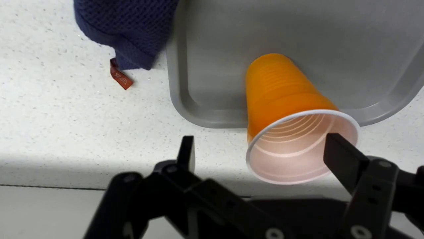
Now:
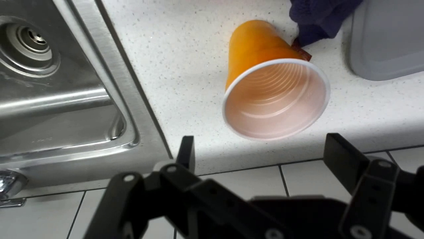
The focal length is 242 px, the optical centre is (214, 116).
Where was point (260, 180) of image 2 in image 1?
[86, 204]
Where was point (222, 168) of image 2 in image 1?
[46, 182]
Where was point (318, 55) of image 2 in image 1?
[144, 84]
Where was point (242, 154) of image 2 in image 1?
[70, 171]
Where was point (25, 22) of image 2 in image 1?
out of view
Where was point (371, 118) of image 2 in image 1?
[208, 162]
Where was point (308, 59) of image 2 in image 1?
[129, 85]
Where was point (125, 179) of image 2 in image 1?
on the gripper
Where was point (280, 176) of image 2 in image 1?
hidden
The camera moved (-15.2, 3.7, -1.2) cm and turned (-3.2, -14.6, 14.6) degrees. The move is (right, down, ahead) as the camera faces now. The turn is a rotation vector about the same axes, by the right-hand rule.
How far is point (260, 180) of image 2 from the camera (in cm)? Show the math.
Match in image 1: (86, 204)
Lens distortion: small
Corrected for the turn = (86, 204) rotated by (3.2, 14.6, -14.6) degrees = (179, 202)
Disparity in x = 179 - 260 = -81 px
Pixels from centre = 179 - 214 = -35 px
Depth = (focal length * move right - pixels from centre * move ahead) / disparity = (242 * (-15.2) - (-35) * (-1.2)) / (-81) = (-3678.4 - 42) / (-81) = -3720.4 / (-81) = 45.9 cm
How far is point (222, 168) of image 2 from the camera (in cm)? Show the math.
Match in image 1: (46, 182)
Lens distortion: small
Corrected for the turn = (46, 182) rotated by (3.2, 14.6, -14.6) degrees = (143, 189)
Disparity in x = 143 - 222 = -79 px
Pixels from centre = 143 - 214 = -71 px
Depth = (focal length * move right - pixels from centre * move ahead) / disparity = (242 * (-15.2) - (-71) * (-1.2)) / (-79) = (-3678.4 - 85.2) / (-79) = -3763.6 / (-79) = 47.6 cm
